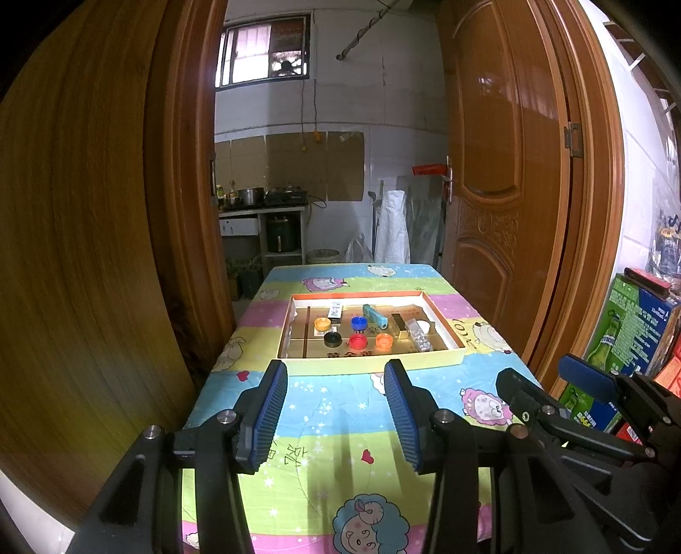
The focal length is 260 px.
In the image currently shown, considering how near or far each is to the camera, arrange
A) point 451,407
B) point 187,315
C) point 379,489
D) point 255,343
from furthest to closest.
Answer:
1. point 255,343
2. point 187,315
3. point 451,407
4. point 379,489

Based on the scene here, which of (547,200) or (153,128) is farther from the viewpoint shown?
(547,200)

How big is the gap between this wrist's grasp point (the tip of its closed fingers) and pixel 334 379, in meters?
0.258

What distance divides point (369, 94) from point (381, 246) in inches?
59.09

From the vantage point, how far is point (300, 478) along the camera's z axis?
22.6 cm

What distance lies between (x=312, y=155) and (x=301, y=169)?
6.52 inches

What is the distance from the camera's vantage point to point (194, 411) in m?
0.296

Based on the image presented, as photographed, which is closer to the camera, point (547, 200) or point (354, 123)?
point (547, 200)

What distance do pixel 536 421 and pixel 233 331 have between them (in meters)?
0.507

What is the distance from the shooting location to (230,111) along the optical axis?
1830 mm

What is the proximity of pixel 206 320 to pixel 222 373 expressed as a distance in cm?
9.5

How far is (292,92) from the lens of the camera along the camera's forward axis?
1.807m

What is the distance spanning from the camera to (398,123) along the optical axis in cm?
197.5

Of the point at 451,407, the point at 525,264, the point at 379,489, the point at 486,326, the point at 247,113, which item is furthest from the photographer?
the point at 247,113

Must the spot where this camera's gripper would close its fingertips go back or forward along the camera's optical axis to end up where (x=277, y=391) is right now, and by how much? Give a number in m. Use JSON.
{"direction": "back", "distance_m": 0.028}

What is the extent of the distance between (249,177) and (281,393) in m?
2.437

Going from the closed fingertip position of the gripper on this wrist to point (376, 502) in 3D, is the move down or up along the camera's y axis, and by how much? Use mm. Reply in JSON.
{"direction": "down", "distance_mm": 168}

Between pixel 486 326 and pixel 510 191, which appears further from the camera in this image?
pixel 510 191

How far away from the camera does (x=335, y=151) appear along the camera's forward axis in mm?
2073

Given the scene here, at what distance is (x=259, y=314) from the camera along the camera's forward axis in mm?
550

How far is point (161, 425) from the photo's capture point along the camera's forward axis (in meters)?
0.236

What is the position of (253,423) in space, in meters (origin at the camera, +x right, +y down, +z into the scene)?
(-0.027, 0.041, 0.076)

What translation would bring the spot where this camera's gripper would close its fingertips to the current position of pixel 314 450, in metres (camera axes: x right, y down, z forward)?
(-0.026, 0.139, 0.131)

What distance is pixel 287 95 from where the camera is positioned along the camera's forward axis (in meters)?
1.814

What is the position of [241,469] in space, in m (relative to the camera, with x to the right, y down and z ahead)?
(-0.030, 0.054, 0.065)

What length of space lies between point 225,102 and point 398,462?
2.783 metres

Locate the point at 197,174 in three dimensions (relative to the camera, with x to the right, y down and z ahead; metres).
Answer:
(-0.222, -0.195, 0.338)
